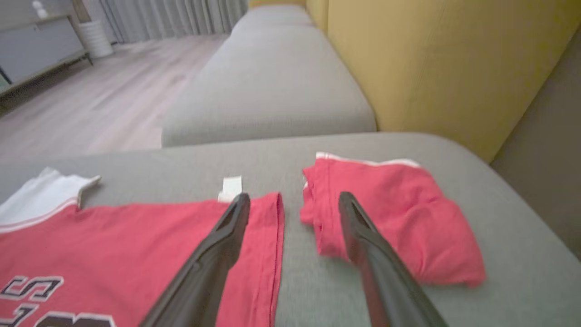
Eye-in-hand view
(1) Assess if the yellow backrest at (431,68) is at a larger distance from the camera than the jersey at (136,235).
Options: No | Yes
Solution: Yes
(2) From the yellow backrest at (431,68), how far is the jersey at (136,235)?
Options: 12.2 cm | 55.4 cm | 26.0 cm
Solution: 55.4 cm
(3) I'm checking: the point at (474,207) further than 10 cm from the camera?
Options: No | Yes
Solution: Yes
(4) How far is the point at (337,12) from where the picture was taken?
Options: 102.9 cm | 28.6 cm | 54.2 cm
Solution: 102.9 cm
